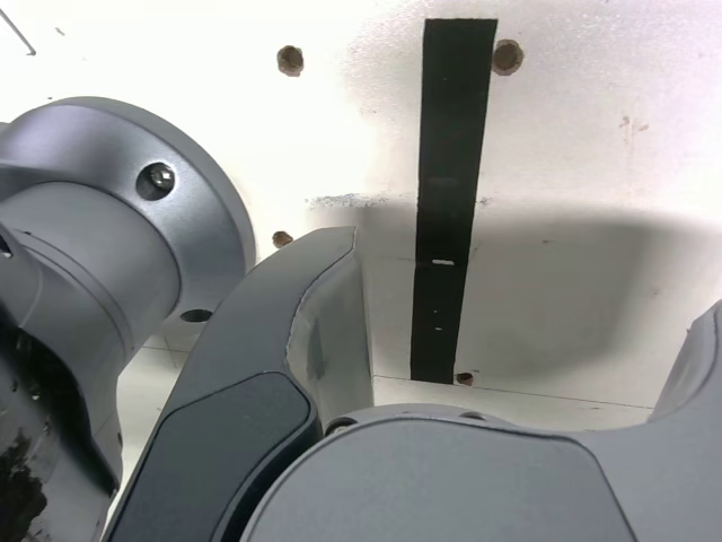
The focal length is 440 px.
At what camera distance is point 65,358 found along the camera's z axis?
4.41 inches

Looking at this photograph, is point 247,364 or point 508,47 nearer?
point 247,364

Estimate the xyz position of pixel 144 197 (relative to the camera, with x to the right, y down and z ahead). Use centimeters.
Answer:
(-7.2, -2.5, 14.8)

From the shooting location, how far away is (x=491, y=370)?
197 millimetres

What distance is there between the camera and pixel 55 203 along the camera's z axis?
0.136 meters

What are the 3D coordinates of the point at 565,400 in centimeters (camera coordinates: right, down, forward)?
(9.5, 5.9, 20.0)

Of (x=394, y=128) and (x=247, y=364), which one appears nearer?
(x=247, y=364)

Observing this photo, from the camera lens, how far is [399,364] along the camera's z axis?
20.5 cm

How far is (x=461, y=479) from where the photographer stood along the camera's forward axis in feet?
0.173

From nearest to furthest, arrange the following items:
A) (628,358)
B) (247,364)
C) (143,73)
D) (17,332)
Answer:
(247,364)
(17,332)
(143,73)
(628,358)

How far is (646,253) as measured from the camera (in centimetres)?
15.2

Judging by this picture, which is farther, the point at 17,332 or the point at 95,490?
the point at 95,490

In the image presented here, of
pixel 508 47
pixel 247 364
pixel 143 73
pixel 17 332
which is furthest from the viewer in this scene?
pixel 143 73

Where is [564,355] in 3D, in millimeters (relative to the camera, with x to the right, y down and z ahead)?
(87, 35, 184)

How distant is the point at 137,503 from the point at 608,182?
0.149 meters

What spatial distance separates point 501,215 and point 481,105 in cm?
3.8

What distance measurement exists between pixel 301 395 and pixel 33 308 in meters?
0.080

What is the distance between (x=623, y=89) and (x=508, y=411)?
147 mm

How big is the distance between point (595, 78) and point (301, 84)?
86mm

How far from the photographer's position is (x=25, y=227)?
12.4 cm

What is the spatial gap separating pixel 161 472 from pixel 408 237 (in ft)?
0.393

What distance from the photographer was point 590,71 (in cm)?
12.3

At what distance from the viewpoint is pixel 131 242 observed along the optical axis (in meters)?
0.142
